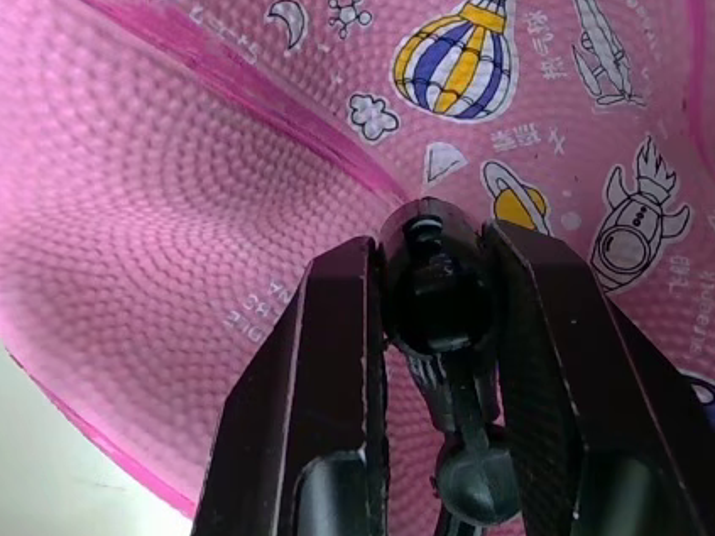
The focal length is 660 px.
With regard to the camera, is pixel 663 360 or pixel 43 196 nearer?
pixel 663 360

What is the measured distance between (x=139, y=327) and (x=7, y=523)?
85mm

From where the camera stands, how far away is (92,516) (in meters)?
0.16

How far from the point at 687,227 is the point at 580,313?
0.04 metres

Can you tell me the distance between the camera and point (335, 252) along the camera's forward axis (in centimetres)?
9.2

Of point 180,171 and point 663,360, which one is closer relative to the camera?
point 663,360

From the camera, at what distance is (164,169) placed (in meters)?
0.09

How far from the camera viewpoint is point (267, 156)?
101mm

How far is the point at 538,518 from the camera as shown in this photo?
0.08 metres

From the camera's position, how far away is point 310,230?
11.1cm

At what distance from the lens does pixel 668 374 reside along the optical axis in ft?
0.23

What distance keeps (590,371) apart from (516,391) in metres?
0.02

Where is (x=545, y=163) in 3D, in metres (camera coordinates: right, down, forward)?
(0.033, -0.019, 0.116)

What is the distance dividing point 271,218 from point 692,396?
0.07 metres

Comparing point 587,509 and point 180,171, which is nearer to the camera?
point 587,509

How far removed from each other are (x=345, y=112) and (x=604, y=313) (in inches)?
2.23

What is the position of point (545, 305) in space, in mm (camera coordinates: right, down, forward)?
(22, 4, 77)

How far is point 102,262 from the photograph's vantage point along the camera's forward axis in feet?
0.32

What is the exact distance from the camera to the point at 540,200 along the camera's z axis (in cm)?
11.7

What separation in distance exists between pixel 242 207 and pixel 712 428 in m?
0.07

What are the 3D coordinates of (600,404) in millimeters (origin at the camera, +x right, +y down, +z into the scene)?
(23, 13, 64)
